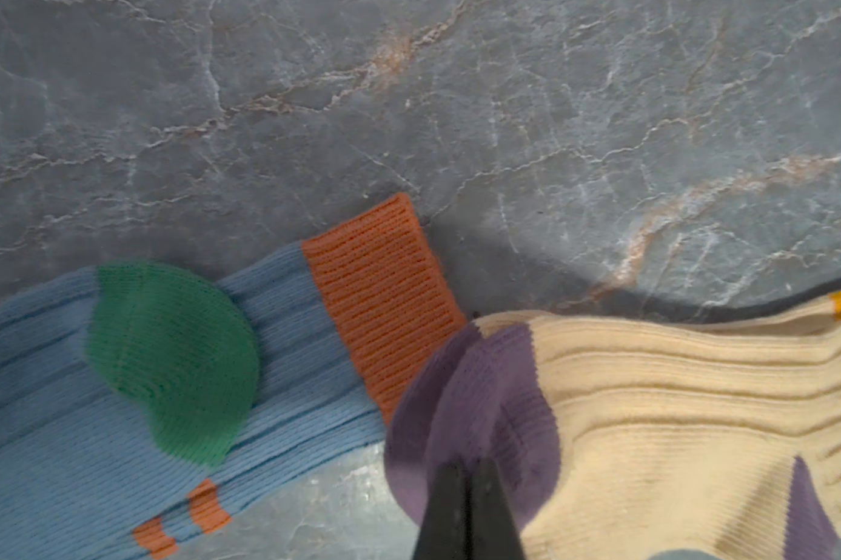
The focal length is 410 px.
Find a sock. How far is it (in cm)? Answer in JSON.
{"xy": [52, 428], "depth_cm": 12.8}
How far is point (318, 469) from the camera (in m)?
0.150
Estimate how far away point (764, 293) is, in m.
0.163
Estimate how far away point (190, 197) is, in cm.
14.2
